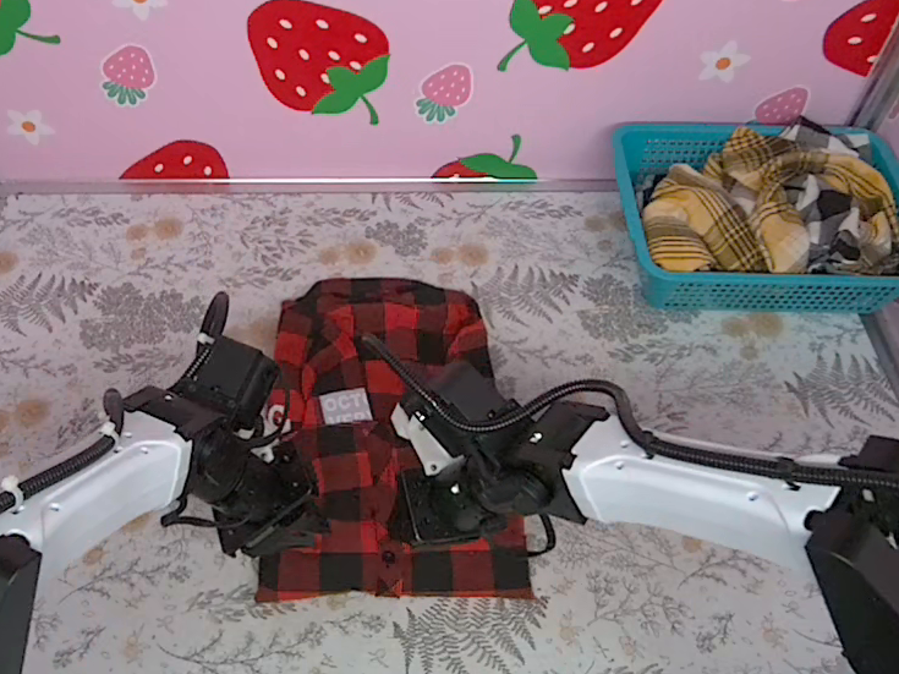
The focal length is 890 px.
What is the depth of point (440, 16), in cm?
107.3
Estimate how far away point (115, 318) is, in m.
1.097
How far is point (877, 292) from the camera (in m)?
1.045
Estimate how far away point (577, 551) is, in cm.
91.1
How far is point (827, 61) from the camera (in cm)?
112.1
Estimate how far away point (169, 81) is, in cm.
114.5
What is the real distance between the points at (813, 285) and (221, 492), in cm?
72.6
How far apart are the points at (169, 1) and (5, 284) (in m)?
0.410
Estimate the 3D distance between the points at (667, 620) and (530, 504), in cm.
32.8
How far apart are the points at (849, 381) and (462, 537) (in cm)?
56.1
